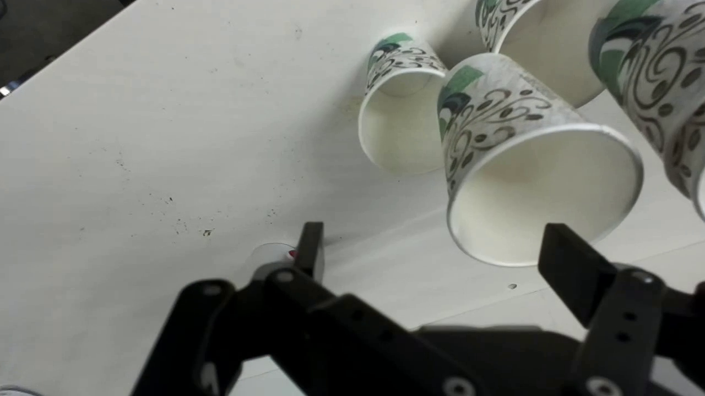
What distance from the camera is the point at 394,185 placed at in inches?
18.41

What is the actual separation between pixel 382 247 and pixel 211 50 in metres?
0.312

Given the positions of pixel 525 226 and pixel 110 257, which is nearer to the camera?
pixel 525 226

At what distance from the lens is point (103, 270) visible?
1.865 feet

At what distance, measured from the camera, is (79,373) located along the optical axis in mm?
769

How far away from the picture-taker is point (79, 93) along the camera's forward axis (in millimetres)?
392

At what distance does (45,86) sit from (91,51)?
0.067 metres

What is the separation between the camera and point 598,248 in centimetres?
55.4

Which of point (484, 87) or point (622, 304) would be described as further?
point (484, 87)

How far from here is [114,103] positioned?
0.398 metres

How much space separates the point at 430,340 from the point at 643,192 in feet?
1.685

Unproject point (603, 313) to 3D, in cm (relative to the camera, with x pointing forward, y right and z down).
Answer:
(9.2, 5.6, 2.6)

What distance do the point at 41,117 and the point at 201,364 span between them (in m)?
0.449

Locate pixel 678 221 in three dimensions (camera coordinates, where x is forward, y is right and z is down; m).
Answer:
(0.523, 0.417, 0.028)

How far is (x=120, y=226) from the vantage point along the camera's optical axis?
510 mm

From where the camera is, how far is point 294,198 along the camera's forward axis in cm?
47.8

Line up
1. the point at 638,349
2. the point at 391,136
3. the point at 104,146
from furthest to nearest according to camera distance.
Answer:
the point at 104,146 > the point at 391,136 > the point at 638,349

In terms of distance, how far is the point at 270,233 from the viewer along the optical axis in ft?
1.700

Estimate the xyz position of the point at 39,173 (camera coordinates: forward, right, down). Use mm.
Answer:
(456, -356, -30)

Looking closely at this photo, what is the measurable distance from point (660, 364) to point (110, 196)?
710 millimetres

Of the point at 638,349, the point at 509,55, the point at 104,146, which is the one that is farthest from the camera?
the point at 104,146

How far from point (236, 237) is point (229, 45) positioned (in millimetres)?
251

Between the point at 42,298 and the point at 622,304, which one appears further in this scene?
the point at 42,298
